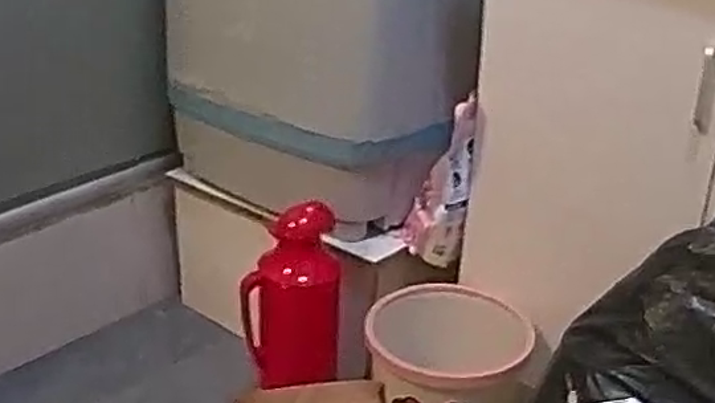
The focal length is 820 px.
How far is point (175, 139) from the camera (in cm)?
147.2
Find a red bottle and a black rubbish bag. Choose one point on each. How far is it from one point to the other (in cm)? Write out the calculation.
Red bottle: at (290, 332), depth ≈ 114.7 cm
Black rubbish bag: at (709, 337), depth ≈ 80.9 cm
Gap in the image plane ≈ 45.7 cm
Depth gap = 114.7 − 80.9 = 33.8 cm
Total distance = √(gap in the image plane² + depth gap²) = √(45.7² + 33.8²) = 56.8 cm
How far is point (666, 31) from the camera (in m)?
0.845
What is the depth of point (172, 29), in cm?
131.3
